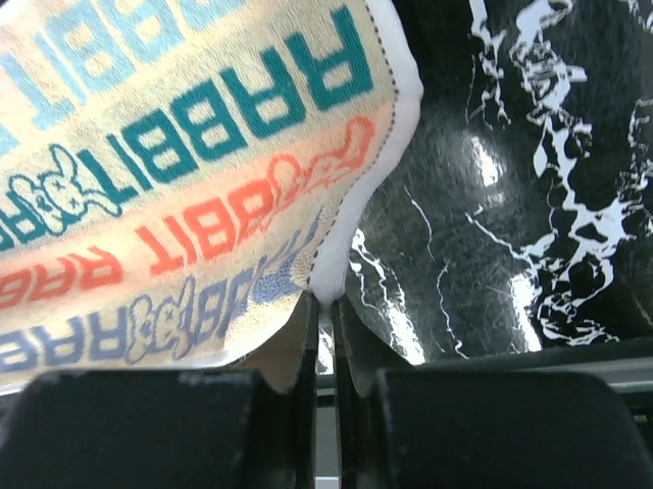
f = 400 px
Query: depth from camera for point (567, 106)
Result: 18.7 centimetres
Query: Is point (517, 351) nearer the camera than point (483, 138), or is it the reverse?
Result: point (483, 138)
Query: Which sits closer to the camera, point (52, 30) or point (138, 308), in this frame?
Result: point (52, 30)
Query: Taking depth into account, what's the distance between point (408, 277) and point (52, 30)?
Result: 25.2 centimetres
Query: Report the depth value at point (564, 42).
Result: 17.3 centimetres
